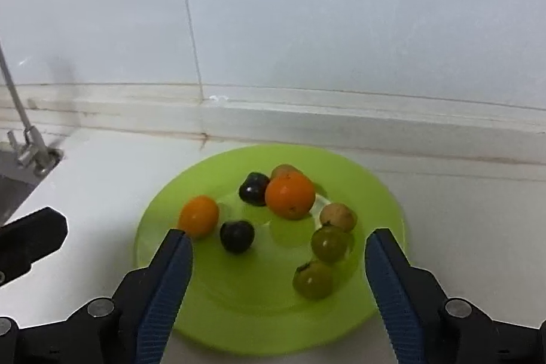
(1) I'm curious how wide the larger orange at (291, 193) is.
Solution: 0.040 metres
(2) Between the larger orange at (291, 193) and the green plate, which is at greater depth?
Solution: The larger orange
(3) From the camera, how far is the smaller orange at (198, 217)?
Solution: 0.288 metres
